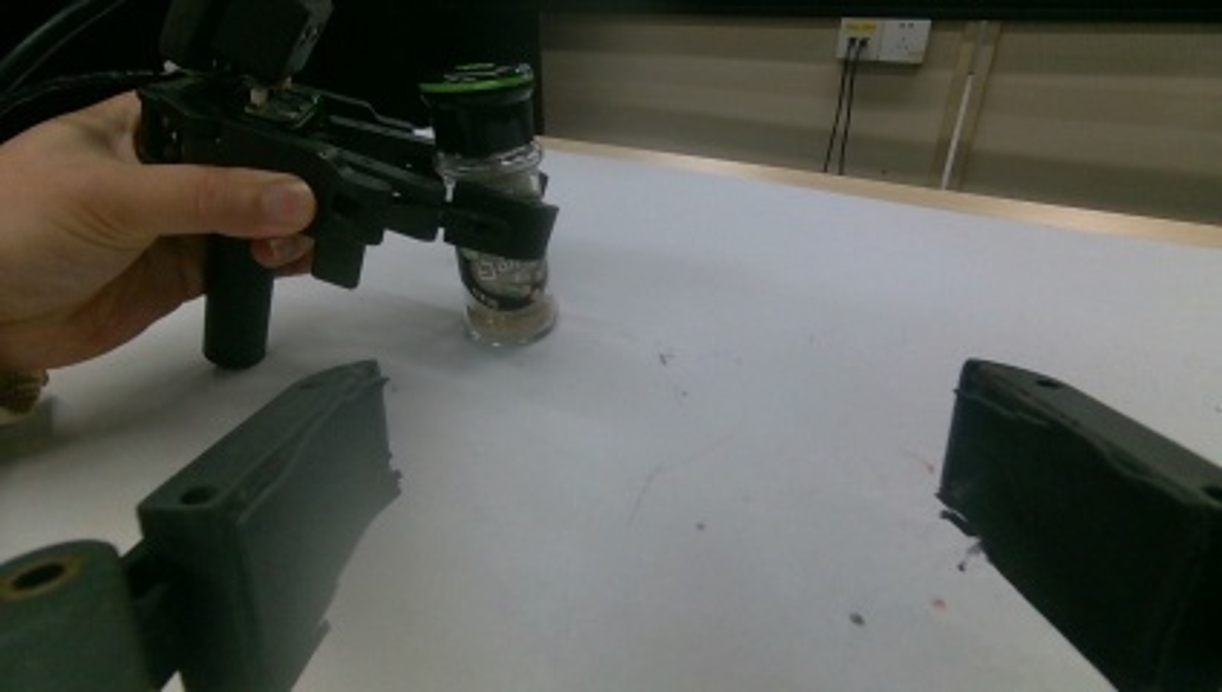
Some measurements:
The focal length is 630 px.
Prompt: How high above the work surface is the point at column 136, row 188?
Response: It's 3.5 inches up.

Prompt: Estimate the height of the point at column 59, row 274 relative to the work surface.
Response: Its height is 2.6 inches.

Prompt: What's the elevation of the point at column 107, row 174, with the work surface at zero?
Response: Its height is 3.7 inches.

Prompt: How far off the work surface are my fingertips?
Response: I'd estimate 3.0 inches.

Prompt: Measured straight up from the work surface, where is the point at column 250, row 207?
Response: It's 3.2 inches up.

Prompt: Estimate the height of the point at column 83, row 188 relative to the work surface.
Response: It's 3.6 inches up.

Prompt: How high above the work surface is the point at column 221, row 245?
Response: It's 2.2 inches up.

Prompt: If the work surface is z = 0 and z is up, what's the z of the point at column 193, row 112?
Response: It's 4.2 inches up.

